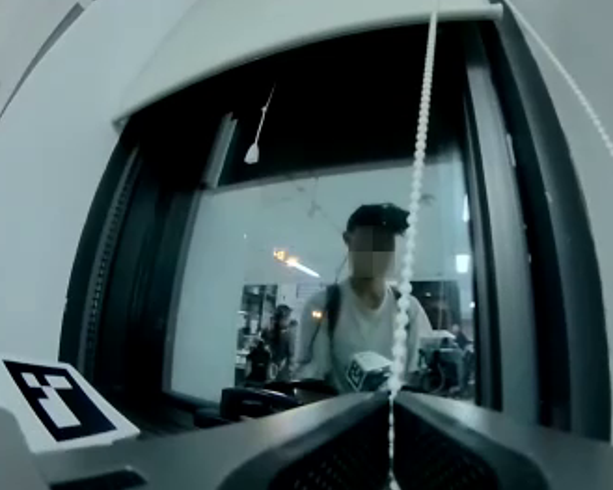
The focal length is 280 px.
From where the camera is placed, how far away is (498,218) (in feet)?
0.74

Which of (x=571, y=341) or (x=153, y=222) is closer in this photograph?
(x=571, y=341)

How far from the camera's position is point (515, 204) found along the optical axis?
8.71 inches

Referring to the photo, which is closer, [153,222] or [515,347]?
[515,347]

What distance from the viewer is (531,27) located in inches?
8.56

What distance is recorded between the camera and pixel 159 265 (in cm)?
63.6

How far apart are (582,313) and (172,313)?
28.78 inches

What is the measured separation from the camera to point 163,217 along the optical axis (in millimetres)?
651

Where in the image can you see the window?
(328, 278)

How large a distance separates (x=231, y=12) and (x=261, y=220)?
0.48 meters

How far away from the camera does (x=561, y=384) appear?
0.14 metres

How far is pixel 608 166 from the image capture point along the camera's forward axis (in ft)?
0.40

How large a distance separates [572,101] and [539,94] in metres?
0.06

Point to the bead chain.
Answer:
(423, 129)

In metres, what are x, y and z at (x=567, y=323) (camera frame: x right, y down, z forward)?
(0.186, 0.059, 0.142)

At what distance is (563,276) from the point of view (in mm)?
153

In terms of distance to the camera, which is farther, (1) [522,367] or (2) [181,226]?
(2) [181,226]

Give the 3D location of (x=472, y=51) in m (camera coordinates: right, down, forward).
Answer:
(0.216, -0.286, 0.307)

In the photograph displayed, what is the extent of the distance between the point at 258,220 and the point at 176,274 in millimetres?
238
